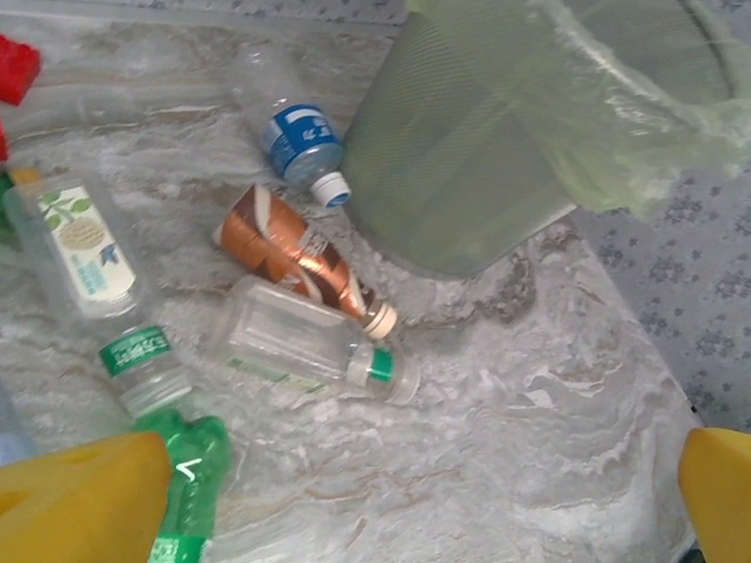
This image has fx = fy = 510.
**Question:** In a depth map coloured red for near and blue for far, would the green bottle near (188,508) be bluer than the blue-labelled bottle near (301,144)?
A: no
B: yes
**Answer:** A

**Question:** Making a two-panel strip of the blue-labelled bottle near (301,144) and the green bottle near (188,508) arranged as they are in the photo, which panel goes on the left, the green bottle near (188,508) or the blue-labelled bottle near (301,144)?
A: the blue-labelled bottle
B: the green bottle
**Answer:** B

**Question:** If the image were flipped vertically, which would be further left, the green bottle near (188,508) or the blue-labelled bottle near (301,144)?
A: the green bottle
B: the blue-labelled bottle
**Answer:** A

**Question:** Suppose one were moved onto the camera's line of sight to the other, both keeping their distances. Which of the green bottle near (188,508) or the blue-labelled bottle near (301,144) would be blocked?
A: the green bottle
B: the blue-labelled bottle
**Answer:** B

